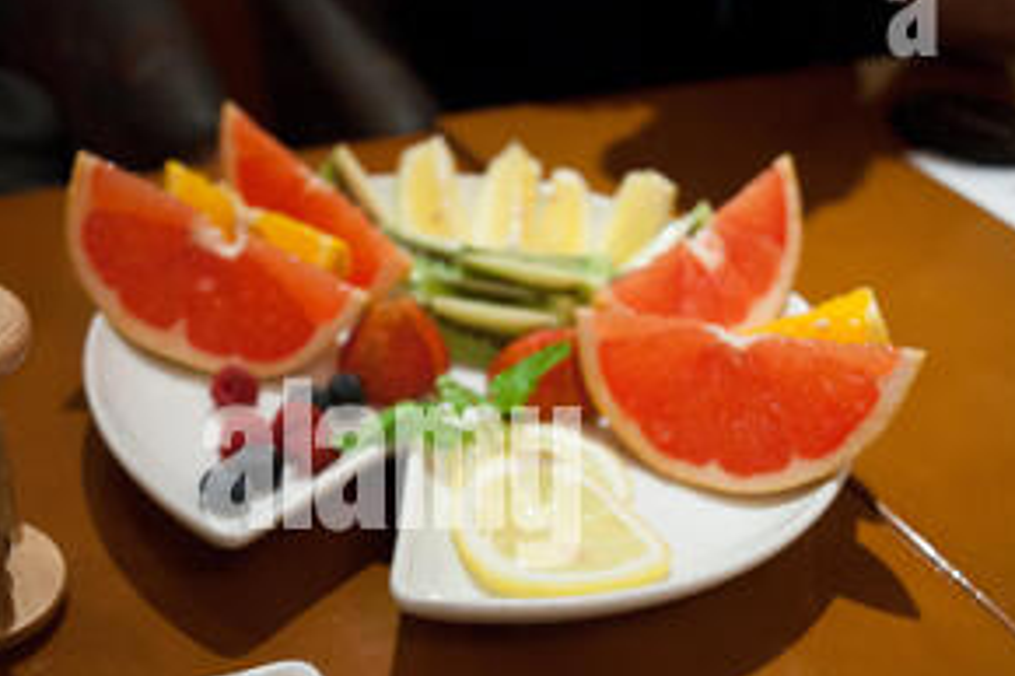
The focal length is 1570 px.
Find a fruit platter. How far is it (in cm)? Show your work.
Location: (474, 366)
Endpoints: (96, 302), (887, 422)
Size in the image = sqrt((887 - 96)^2 + (422 - 302)^2) = 800 px
Actual size: about 25.7 cm
Distance = focal length * actual size / size in the image = 1570 * 25.7 / 800 = 50.4 cm
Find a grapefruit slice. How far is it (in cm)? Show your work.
Location: (740, 397)
Endpoints: (586, 380), (894, 415)
Size in the image = sqrt((894 - 586)^2 + (415 - 380)^2) = 310 px
Actual size: about 9.5 cm
Distance = focal length * actual size / size in the image = 1570 * 9.5 / 310 = 48.1 cm
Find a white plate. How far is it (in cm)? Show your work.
Location: (421, 555)
Endpoints: (92, 415), (771, 555)
Size in the image = sqrt((771 - 92)^2 + (555 - 415)^2) = 693 px
Actual size: about 20.8 cm
Distance = focal length * actual size / size in the image = 1570 * 20.8 / 693 = 47.1 cm
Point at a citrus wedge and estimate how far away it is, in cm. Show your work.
Location: (197, 278)
Endpoints: (68, 215), (330, 345)
Size in the image = sqrt((330 - 68)^2 + (345 - 215)^2) = 292 px
Actual size: about 9.7 cm
Distance = focal length * actual size / size in the image = 1570 * 9.7 / 292 = 52.2 cm
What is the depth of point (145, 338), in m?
0.517
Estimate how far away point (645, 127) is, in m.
0.708
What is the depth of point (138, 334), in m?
0.518
